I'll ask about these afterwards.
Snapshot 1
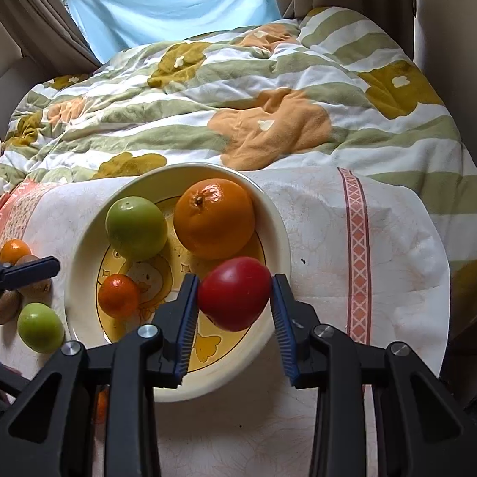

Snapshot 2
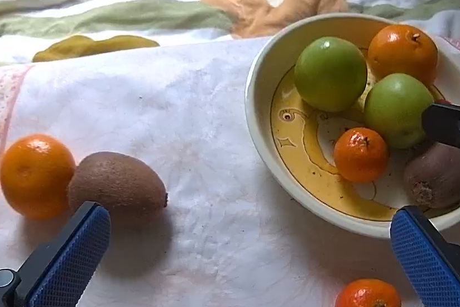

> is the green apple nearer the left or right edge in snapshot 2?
Right.
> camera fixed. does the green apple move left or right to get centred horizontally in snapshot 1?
Right.
